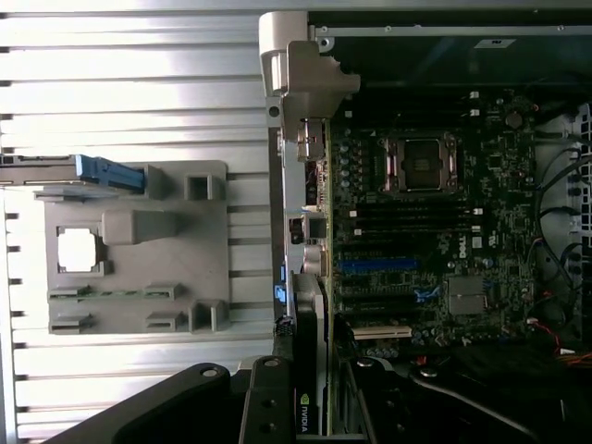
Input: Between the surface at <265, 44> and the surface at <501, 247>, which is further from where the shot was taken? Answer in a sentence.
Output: Of the surface at <501, 247> and the surface at <265, 44>, the camera is farther from the surface at <501, 247>.
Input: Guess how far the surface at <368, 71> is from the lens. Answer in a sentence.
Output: Looking through the camera, the surface at <368, 71> is about 15.0 inches away.
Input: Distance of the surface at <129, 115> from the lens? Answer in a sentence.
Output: Relative to the camera, the surface at <129, 115> sits at a depth of 17.4 inches.
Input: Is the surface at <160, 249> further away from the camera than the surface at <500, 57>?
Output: Yes.
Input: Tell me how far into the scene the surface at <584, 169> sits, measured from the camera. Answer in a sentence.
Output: From the lens, the surface at <584, 169> is about 17.1 inches away.
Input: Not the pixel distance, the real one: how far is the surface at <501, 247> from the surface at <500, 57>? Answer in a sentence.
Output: The straight-line distance between the surface at <501, 247> and the surface at <500, 57> is 8.5 inches.
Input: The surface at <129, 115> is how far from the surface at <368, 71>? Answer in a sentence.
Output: The actual distance between the surface at <368, 71> and the surface at <129, 115> is close to 11.3 inches.
